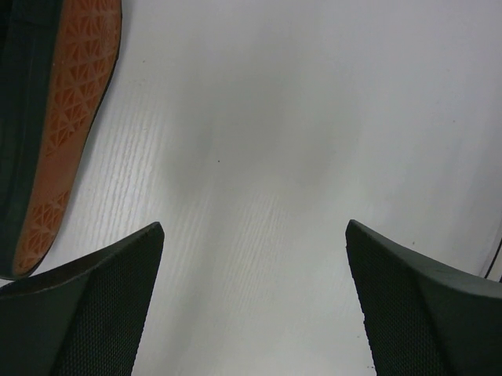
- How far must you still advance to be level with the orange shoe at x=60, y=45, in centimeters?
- About 8.4 cm
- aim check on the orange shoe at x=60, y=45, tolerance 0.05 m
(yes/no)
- No
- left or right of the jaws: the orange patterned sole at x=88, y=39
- Left
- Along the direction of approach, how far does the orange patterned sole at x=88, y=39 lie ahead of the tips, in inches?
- About 4.3 in
